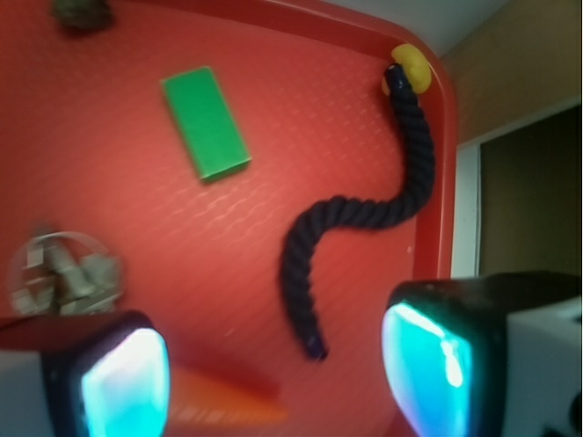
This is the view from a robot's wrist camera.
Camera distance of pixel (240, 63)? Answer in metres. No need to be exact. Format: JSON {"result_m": 0.19}
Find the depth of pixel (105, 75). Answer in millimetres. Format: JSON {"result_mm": 168}
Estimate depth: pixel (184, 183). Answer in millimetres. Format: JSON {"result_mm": 171}
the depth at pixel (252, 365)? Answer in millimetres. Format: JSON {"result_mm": 169}
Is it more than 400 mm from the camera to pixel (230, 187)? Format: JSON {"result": false}
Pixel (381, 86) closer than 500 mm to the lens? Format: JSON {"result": true}
